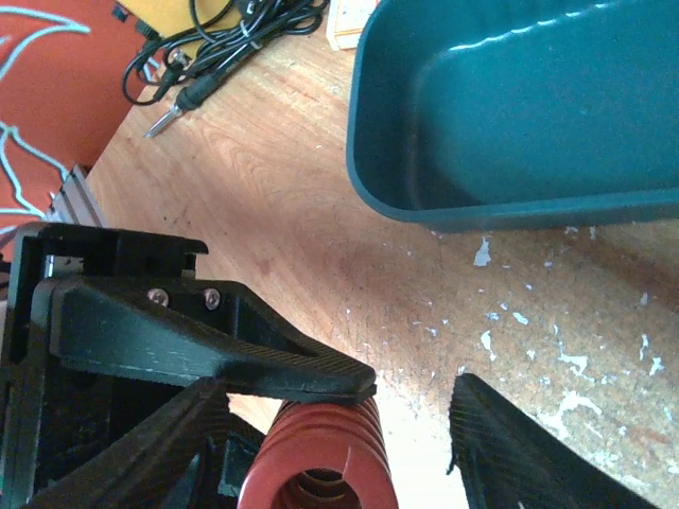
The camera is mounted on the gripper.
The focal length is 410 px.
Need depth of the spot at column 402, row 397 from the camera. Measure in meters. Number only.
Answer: 0.256
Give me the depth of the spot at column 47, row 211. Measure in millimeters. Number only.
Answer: 591
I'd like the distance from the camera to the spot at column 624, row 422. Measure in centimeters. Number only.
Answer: 19.6
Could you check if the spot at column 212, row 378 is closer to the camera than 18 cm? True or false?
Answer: true
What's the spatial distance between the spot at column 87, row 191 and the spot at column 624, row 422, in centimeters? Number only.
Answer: 60.3
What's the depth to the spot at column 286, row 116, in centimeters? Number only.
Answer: 37.4
